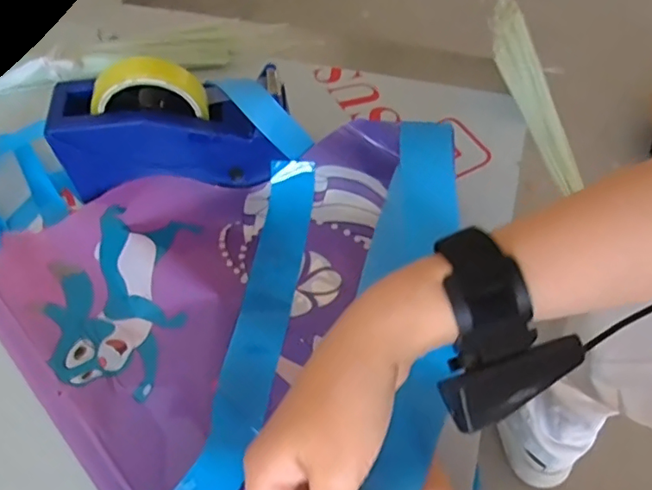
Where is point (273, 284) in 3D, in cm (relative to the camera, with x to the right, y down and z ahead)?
(-4.4, 3.3, 47.0)

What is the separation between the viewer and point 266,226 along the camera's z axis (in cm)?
50.3

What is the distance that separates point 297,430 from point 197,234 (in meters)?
0.276

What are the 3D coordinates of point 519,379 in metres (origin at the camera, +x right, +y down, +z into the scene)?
(0.095, 0.066, 0.270)

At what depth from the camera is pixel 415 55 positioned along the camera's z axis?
72.4cm

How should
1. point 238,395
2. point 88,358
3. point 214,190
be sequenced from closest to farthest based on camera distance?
1. point 238,395
2. point 88,358
3. point 214,190

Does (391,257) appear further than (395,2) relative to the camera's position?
No

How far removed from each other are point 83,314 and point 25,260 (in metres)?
0.088

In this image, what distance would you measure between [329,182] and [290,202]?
0.138 ft

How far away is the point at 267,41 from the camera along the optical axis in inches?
25.40

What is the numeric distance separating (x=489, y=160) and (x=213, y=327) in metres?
0.307

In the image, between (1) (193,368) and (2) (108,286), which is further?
(2) (108,286)

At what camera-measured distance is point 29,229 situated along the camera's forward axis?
20.56 inches

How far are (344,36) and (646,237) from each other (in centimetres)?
146.1

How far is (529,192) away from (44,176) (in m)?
0.896

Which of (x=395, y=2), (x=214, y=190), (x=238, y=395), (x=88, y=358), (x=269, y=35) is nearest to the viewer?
(x=238, y=395)

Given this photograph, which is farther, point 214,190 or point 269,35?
point 269,35

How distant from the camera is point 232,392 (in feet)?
1.312

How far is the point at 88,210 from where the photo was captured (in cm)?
52.7

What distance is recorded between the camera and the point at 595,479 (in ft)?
2.616

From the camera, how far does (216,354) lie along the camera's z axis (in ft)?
1.410

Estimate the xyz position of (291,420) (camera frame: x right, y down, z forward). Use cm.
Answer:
(-1.5, 8.0, 25.1)

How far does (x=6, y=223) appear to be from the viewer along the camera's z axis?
524 mm
